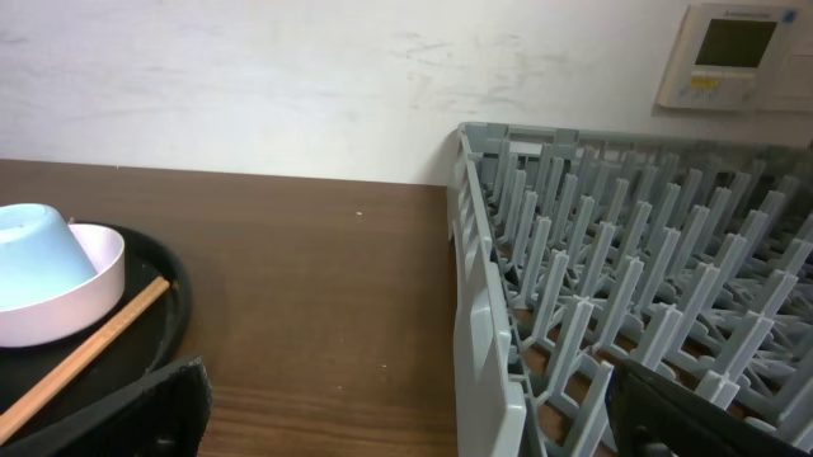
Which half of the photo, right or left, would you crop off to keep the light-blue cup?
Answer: Right.
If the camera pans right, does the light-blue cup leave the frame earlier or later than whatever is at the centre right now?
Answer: Earlier.
